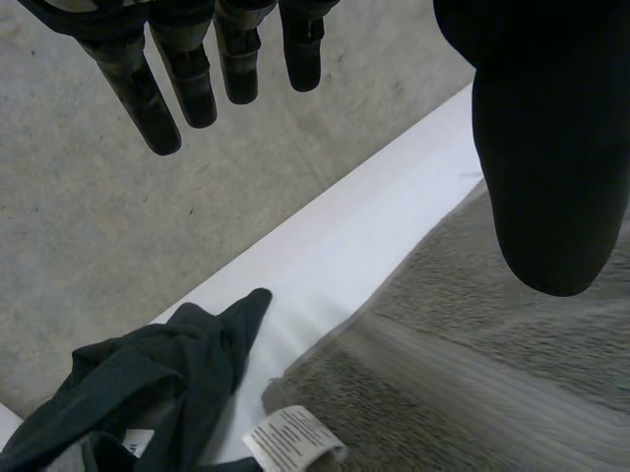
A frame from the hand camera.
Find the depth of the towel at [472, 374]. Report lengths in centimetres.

20.2

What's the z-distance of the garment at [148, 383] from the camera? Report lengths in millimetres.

232

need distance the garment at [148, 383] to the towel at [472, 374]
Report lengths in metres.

0.187

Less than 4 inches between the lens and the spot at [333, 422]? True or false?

false

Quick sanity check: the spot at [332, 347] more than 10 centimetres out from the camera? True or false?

true

